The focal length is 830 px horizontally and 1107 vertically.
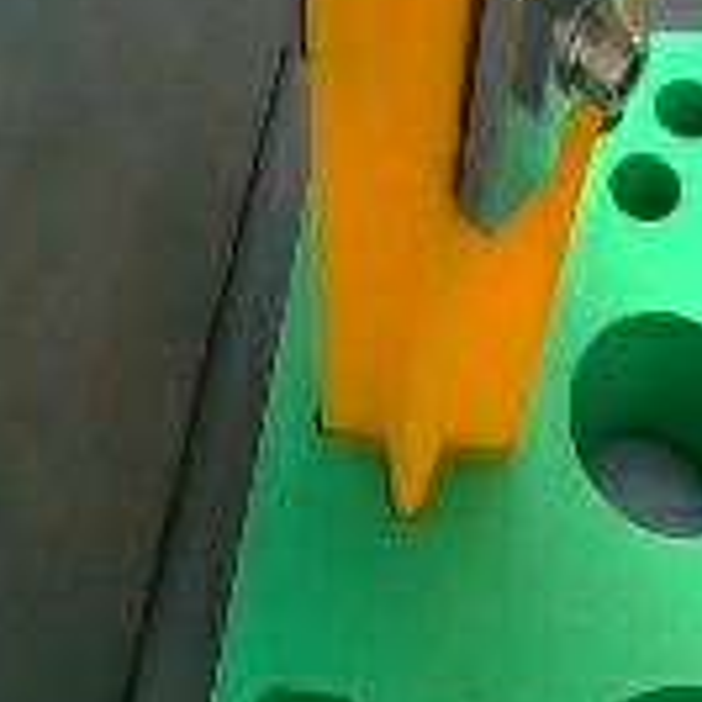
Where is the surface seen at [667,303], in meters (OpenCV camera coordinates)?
(0.092, -0.011, 0.238)

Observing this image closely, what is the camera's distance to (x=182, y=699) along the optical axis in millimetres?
256

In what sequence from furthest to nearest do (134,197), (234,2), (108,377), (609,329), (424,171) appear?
(234,2) → (134,197) → (108,377) → (609,329) → (424,171)

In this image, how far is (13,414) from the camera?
24.9 cm

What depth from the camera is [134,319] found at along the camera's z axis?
28.5 centimetres

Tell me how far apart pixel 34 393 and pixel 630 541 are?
0.175 metres

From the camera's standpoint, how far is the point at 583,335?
237mm

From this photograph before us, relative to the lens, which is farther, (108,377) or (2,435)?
(108,377)

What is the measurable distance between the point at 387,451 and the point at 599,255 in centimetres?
8.2

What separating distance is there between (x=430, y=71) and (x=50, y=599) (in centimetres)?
17.7

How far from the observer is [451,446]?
223mm

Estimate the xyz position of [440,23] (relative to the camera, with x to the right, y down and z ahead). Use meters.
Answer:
(0.013, -0.037, 0.121)

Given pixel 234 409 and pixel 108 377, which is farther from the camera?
pixel 234 409

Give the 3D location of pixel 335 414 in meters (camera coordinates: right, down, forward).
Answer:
(-0.004, 0.012, 0.224)

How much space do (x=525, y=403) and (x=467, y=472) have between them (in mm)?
23

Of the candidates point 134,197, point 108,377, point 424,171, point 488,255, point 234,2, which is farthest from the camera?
point 234,2

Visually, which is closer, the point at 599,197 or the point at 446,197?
the point at 446,197

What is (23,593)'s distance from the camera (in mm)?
240

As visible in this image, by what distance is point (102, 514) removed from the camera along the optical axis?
10.31 inches

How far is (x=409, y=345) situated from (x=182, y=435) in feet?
0.417

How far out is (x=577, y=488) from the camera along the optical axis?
21.7 centimetres

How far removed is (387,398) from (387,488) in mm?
25

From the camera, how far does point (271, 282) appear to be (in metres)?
0.321
